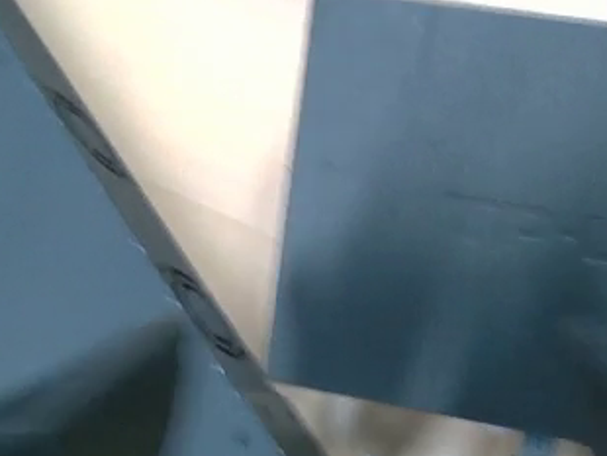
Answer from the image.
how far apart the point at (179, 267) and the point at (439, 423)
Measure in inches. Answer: Close to 4.0 in.
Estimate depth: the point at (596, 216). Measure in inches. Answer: Roughly 6.5 in from the viewpoint.
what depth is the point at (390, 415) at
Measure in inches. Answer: About 9.9 in from the camera.
